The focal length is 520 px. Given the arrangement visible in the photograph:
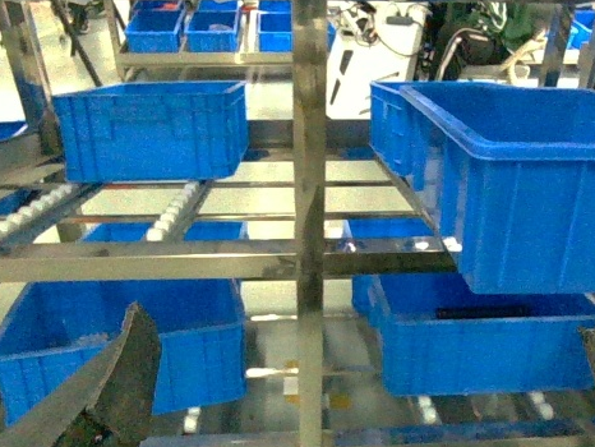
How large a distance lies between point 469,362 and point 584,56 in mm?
799

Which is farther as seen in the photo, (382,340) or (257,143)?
(257,143)

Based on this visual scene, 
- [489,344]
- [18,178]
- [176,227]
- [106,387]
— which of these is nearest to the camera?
[106,387]

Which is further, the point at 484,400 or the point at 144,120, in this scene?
the point at 484,400

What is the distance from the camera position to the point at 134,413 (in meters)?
0.093

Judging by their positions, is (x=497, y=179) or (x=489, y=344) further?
(x=489, y=344)

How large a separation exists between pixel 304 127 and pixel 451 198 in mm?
197

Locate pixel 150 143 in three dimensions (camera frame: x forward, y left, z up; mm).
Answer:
(965, 267, 146)

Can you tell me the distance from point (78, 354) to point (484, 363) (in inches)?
28.75

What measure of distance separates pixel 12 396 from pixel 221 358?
1.111ft

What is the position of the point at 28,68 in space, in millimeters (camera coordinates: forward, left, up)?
(1237, 617, 359)

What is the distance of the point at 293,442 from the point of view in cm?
92.3

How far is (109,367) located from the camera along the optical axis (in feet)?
0.282

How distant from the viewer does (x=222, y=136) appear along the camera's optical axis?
0.970m

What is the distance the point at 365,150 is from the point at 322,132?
0.787 m

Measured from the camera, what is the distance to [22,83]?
49.29 inches

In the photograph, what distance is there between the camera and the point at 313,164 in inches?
24.65

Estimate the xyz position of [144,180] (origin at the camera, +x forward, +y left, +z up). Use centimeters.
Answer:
(100.7, 28.8, 8.1)

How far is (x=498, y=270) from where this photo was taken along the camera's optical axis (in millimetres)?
547

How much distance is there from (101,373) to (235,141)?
100.5 cm

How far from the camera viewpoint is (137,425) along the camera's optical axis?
95 mm

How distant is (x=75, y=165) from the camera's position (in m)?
0.973

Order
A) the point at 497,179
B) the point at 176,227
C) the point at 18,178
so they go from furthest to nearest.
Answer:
the point at 18,178, the point at 176,227, the point at 497,179
